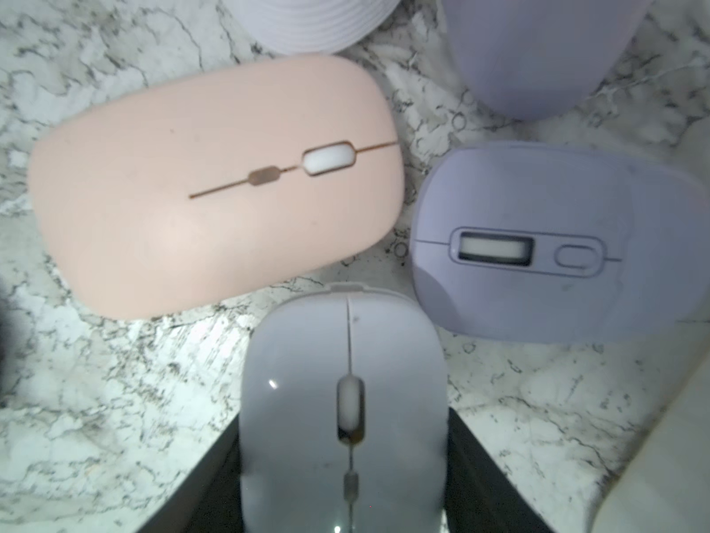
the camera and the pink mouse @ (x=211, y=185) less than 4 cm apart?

no

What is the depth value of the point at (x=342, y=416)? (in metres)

About 0.07 m from the camera.

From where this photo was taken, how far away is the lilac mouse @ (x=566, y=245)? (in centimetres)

About 8 cm from the camera.

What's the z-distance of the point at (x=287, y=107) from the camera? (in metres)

0.08 m, roughly.

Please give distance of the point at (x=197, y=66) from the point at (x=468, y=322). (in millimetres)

I get 113 mm.

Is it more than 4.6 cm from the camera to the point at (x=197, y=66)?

yes

